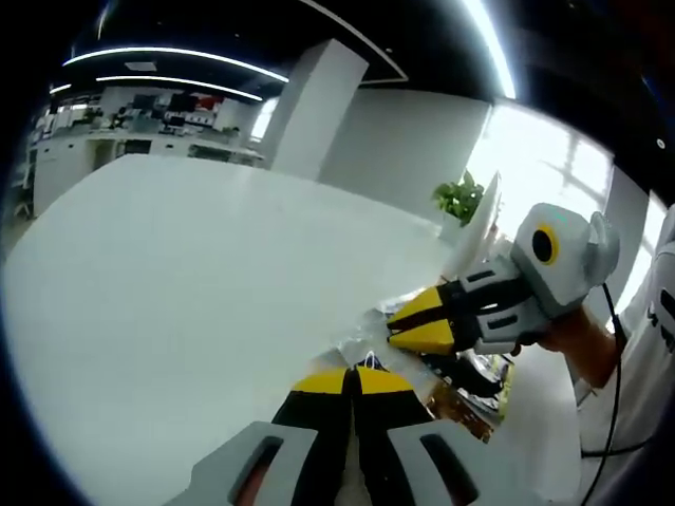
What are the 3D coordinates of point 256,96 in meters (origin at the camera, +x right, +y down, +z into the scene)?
(-1.945, -3.696, 4.079)

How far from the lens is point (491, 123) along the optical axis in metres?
1.85

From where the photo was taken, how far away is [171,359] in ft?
0.25

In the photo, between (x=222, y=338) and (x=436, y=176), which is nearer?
(x=222, y=338)

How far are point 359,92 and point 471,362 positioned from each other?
12.991ft

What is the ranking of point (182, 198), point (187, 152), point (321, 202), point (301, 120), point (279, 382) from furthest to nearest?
point (301, 120) > point (187, 152) > point (321, 202) > point (182, 198) > point (279, 382)

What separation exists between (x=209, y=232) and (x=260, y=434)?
20.5 centimetres

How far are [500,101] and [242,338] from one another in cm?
313.8

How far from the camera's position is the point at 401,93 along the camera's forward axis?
2.53m

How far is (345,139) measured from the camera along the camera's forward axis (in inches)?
126.07

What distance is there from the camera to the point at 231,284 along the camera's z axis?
0.15 metres

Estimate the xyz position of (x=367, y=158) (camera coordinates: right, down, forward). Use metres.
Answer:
(0.406, -1.336, 2.964)

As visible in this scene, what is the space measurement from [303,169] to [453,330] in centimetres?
283.7

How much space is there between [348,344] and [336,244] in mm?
188

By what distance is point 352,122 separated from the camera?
10.227 ft

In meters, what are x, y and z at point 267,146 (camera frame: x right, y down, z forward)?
(-0.889, -1.354, 2.515)

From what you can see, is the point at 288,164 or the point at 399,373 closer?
the point at 399,373

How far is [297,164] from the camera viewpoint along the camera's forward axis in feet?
8.55

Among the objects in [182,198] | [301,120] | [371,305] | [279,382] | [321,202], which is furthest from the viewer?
[301,120]

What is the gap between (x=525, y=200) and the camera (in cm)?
169.9

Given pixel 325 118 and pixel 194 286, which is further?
pixel 325 118

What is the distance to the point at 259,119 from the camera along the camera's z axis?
4.16m

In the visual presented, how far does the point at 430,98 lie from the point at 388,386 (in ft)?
10.74
